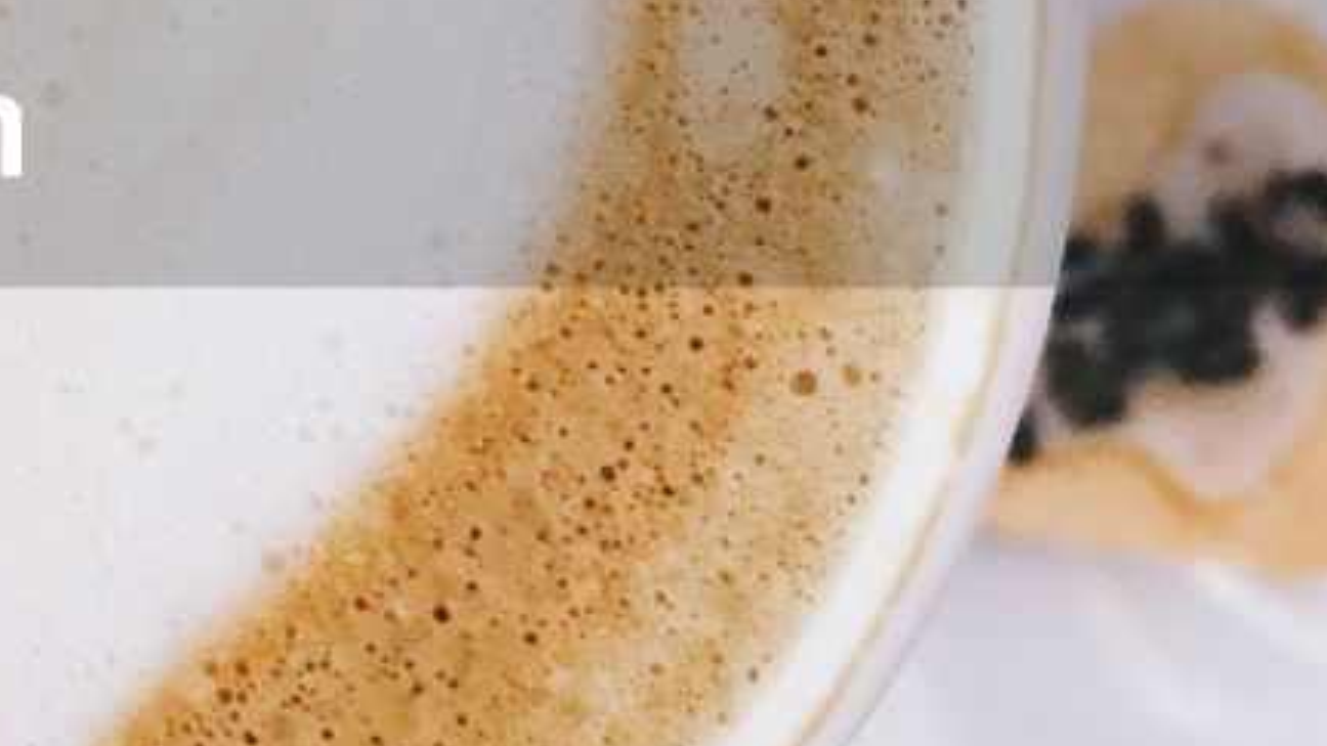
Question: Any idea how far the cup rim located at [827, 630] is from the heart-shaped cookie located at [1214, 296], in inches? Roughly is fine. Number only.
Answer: 2

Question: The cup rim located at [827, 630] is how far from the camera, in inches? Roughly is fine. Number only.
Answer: 6

